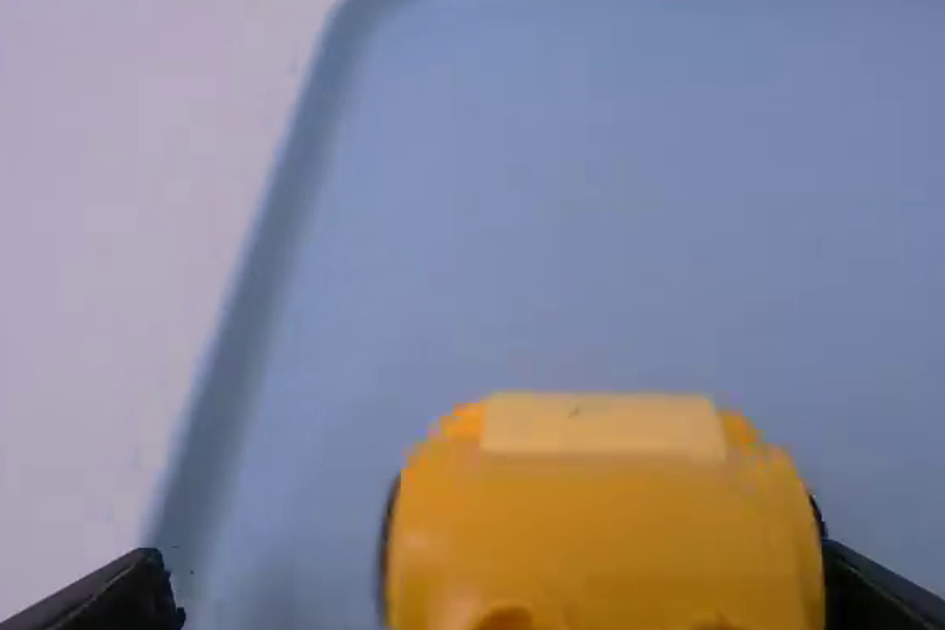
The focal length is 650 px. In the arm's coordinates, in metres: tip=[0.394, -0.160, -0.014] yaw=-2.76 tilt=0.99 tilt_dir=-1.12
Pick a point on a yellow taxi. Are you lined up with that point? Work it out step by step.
Yellow taxi: pixel (602, 550)
Where the gripper would land if lowered straight down: (486, 581)
Gap right in the picture ~ 0.015 m
Gap up in the picture ~ -0.002 m
Picture right, in the arm's axes = (cos(yaw), sin(yaw)) = (cos(-2.76), sin(-2.76)) = (-0.928, -0.372)
Picture up, in the arm's axes = (-sin(yaw), cos(yaw)) = (0.372, -0.928)
Move = gap right * picture right + gap up * picture up = 0.015 * (-0.928, -0.372) + (-0.002) * (0.372, -0.928) = (-0.015, -0.004) m
New position = tip + move = (0.394, -0.160) + (-0.015, -0.004) = (0.379, -0.164) m
Distance to move = sqrt((-0.015)**2 + (-0.004)**2) = 0.016 m
Lined up (within 0.02 m)? 0.016 < 0.02, so yes
